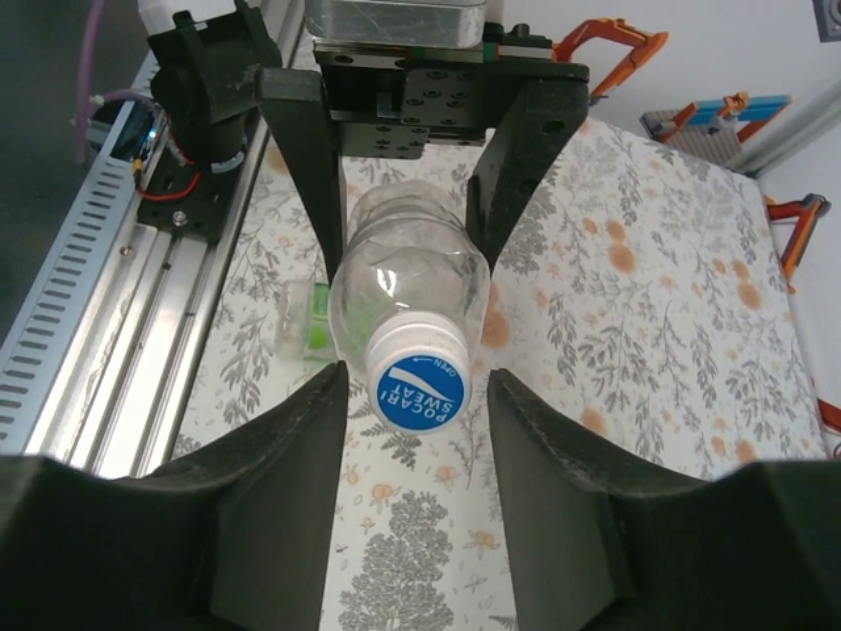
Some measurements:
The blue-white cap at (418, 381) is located 0.8cm from the end effector's fingertips.
